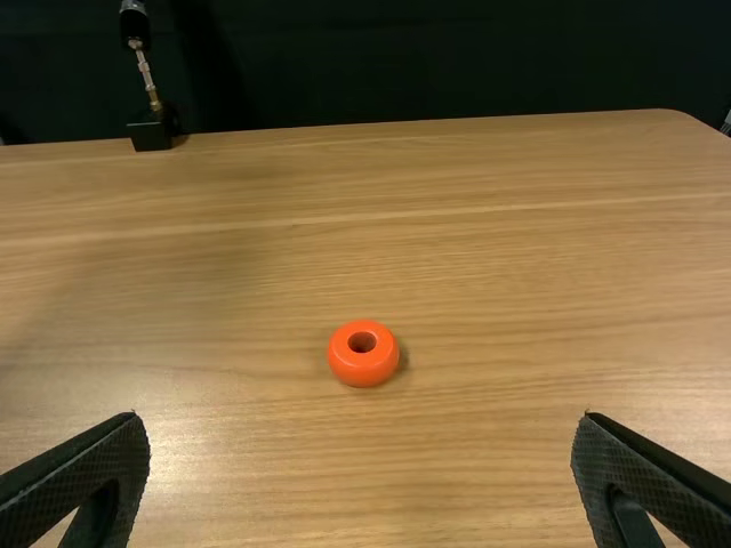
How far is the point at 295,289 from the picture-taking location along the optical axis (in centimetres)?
33.8

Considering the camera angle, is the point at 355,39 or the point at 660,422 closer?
the point at 660,422

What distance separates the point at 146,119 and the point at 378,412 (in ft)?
1.594

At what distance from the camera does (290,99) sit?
69.1cm

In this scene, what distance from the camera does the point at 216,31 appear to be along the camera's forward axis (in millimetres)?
634

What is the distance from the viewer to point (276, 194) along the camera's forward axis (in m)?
0.453

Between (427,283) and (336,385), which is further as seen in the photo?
(427,283)

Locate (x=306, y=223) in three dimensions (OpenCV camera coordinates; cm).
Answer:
(-4.7, -4.9, 41.0)

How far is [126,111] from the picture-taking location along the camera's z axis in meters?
0.703

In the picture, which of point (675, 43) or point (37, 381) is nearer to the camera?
point (37, 381)

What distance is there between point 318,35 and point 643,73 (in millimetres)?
489

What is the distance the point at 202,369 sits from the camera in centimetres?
28.2

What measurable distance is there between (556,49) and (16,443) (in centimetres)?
75.4

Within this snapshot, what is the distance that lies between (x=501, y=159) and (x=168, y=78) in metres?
0.515

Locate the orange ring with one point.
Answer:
[378,373]

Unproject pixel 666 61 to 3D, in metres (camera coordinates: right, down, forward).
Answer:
(0.456, -0.318, 0.648)

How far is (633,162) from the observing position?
48.0 centimetres

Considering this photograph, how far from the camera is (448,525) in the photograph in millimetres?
205
